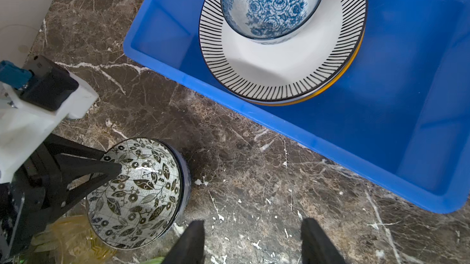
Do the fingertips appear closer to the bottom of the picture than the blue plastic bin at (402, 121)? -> yes
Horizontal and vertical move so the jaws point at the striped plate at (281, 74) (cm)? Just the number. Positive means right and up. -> [3.9, 0.3]
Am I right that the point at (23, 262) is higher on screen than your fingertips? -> no
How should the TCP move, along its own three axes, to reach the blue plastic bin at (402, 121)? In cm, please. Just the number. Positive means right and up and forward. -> [17.7, -3.8, 15.2]
